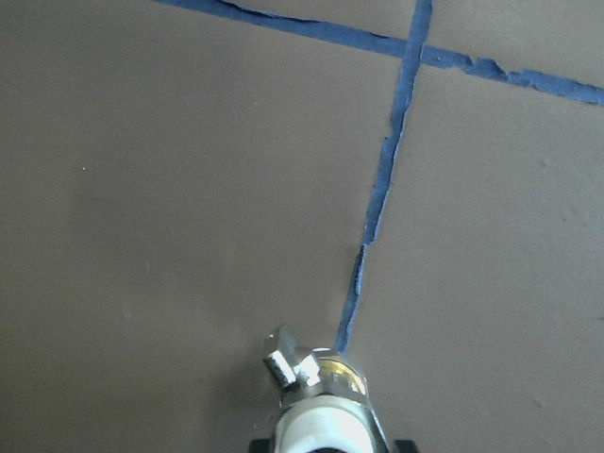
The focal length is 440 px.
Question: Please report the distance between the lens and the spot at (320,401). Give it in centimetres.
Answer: 17

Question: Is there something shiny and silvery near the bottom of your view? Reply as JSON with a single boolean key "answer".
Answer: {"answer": true}

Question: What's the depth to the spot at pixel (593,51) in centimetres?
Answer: 23

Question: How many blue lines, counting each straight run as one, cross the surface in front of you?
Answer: There are two blue lines.

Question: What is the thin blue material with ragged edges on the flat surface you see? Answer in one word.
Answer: Tape

